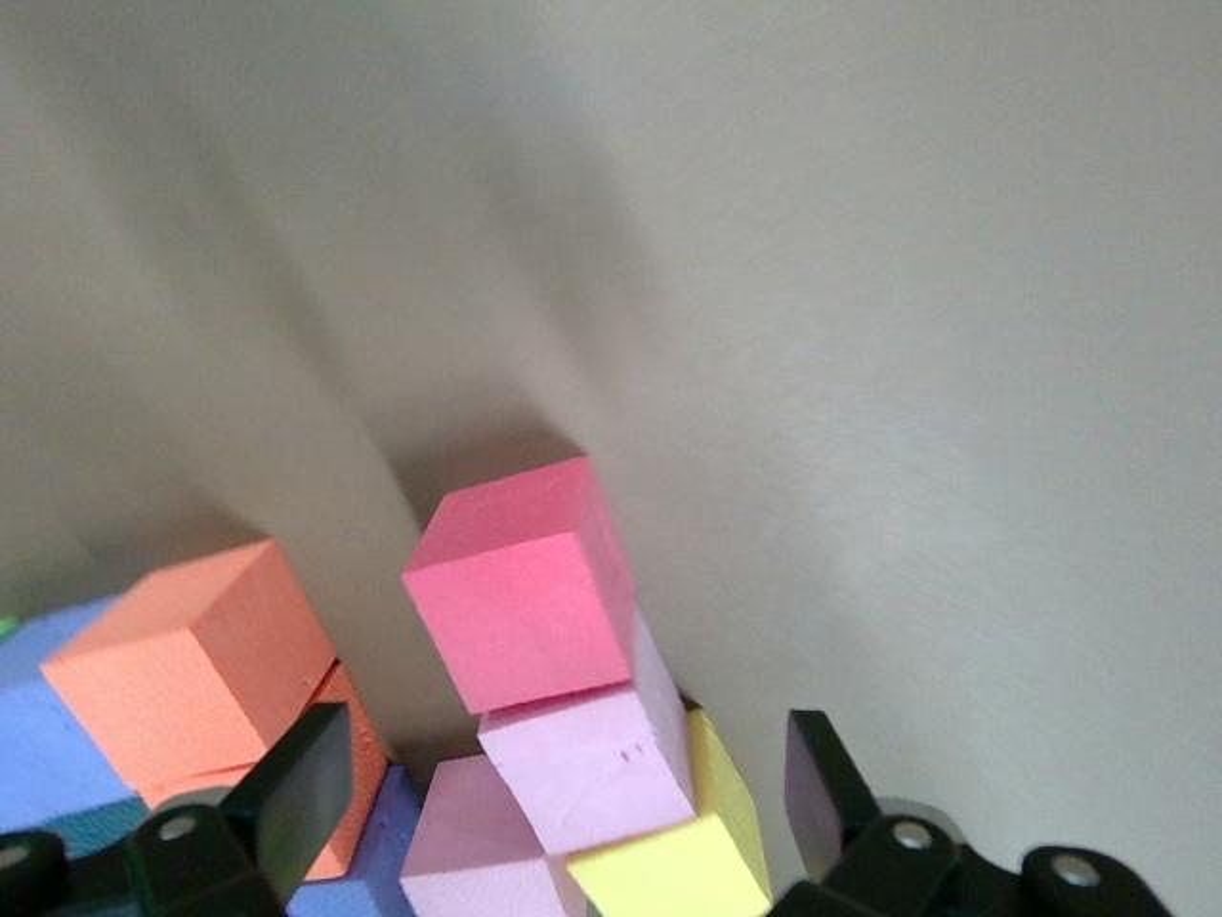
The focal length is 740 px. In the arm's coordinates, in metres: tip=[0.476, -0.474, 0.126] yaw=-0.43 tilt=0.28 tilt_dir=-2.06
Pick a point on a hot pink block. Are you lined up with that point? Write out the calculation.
Hot pink block: pixel (520, 583)
Where the gripper would land: (585, 593)
Gap right in the image ≈ -0.020 m
Gap up in the image ≈ 0.004 m
Image right, in the arm's axes = (cos(yaw), sin(yaw)) = (cos(-0.43), sin(-0.43)) = (0.909, -0.417)
Image up, in the arm's axes = (-sin(yaw), cos(yaw)) = (0.417, 0.909)
Move = gap right × image right + gap up × image up = -0.020 × (0.909, -0.417) + 0.004 × (0.417, 0.909) = (-0.017, 0.012) m
Goal = tip + move = (0.476, -0.474) + (-0.017, 0.012) = (0.459, -0.462) m
Distance to move = √((-0.017)² + 0.012²) = 0.021 m
Lined up (within 0.02 m)? 0.021 ≥ 0.02, so no
